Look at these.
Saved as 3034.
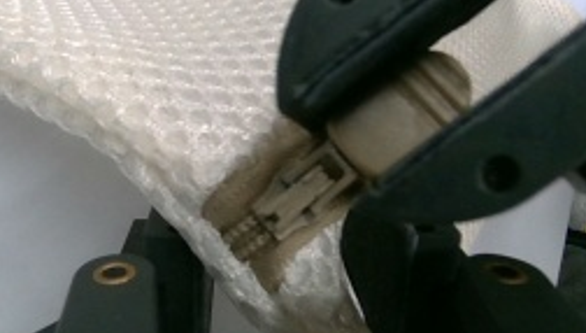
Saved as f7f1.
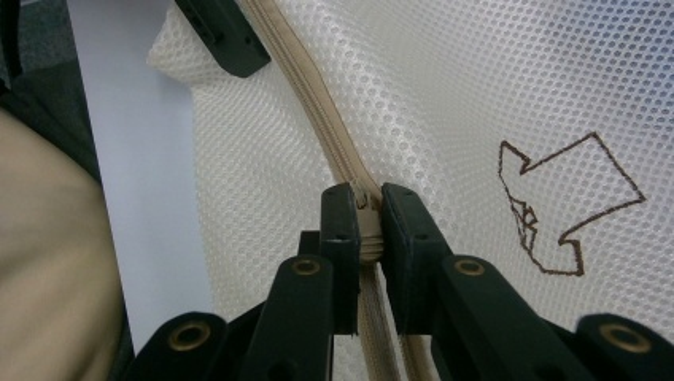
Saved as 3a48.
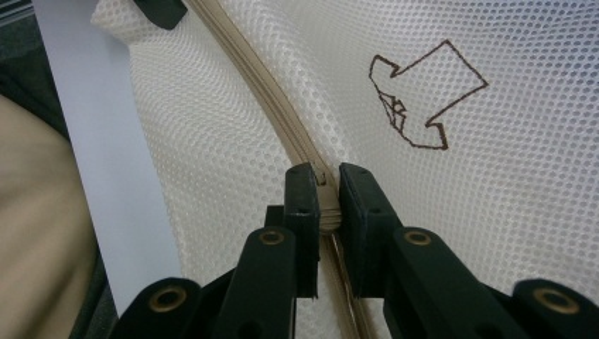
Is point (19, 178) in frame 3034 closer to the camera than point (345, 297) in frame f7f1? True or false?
false
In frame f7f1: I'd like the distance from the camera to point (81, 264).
roughly 21.1 cm
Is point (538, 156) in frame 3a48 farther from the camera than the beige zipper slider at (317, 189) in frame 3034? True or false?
true
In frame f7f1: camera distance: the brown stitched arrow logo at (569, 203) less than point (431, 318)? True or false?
false
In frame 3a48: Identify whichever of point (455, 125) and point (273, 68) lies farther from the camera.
point (455, 125)
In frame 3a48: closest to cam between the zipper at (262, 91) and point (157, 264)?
the zipper at (262, 91)
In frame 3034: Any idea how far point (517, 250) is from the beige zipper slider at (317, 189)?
roughly 14.0 cm
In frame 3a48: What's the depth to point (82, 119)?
roughly 18.5 cm
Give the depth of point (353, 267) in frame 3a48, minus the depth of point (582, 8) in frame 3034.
-24.3 cm
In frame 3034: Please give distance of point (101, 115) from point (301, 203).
roughly 3.1 cm
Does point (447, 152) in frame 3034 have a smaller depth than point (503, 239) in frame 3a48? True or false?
true
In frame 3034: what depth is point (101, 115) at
roughly 6.9 cm
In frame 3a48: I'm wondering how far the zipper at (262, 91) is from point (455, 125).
roughly 11.0 cm
